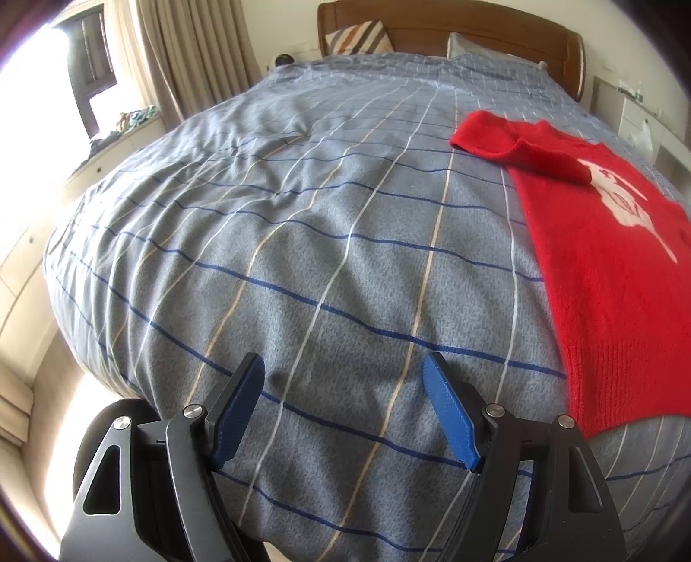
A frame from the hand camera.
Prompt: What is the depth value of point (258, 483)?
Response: 9.8 cm

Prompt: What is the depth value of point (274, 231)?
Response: 16.2 cm

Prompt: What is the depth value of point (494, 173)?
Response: 19.6 cm

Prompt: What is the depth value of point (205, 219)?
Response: 18.6 cm

